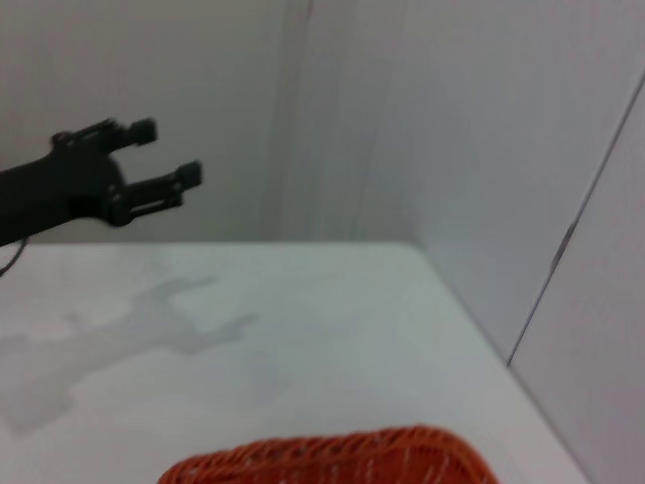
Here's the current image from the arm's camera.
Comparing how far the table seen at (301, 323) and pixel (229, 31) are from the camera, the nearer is the table seen at (301, 323).
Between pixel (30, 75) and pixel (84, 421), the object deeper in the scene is pixel (30, 75).
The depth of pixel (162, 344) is 598 millimetres.
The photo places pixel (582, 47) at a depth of 547 millimetres.
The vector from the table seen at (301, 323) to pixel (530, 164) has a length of 289 millimetres.
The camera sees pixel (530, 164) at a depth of 615 millimetres.
